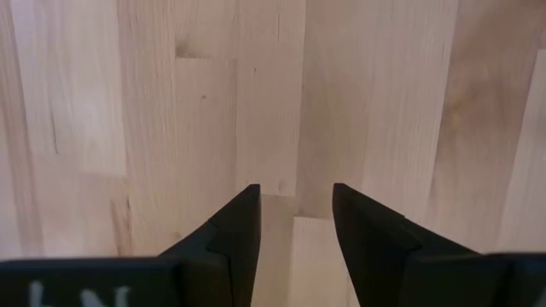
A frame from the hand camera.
checking depth order, pixel (485, 109) or pixel (115, 242) nearer the camera?
Answer: pixel (485, 109)
Looking at this photo, what's the depth of pixel (491, 83) (inches)?
Answer: 6.9 inches
How far into the scene is pixel (299, 54), counting from the camera (inches)?
Answer: 7.5 inches
Depth of pixel (168, 241) from the viewer (inches)?
Answer: 9.3 inches
What is the depth value of pixel (145, 171) (inches)?
Answer: 9.0 inches
